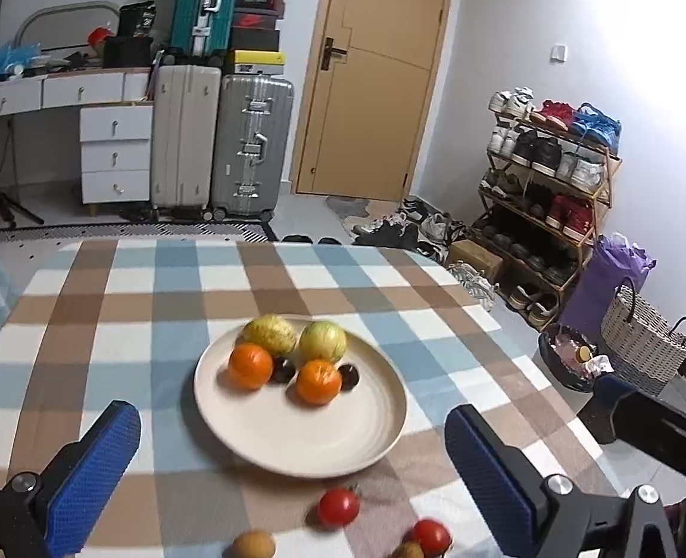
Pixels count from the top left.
### Along the viewing direction, how far away is point x=414, y=128 (cm)?
Looks like 251.5cm.

### need distance point x=346, y=479 to point x=145, y=331
Use cm.
Roughly 26.5cm.

### Is the gap between the camera and point x=145, y=331 smaller than 70cm?
Yep

### Give the range difference of point x=589, y=263 relative to point x=563, y=471. Use cm.
97.3cm behind.

### How far back from point x=346, y=479 is point x=320, y=176 along the optical axis (cm)?
About 217.0cm further away.

### Along the viewing direction, how far away is point x=202, y=489 (cm)?
Approximately 23.2cm.

